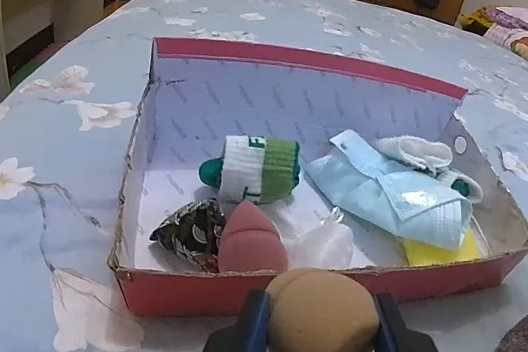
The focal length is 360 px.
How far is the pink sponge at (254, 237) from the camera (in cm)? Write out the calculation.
Actual size ≈ 3.2 cm
Edge pixels: (220, 237), (280, 237)
Size in the image = 280 - 220 = 60 px
Depth = focal length * actual size / size in the image = 360 * 3.2 / 60 = 19.2 cm
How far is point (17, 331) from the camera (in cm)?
13.6
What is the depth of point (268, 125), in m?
0.30
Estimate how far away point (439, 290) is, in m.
0.23
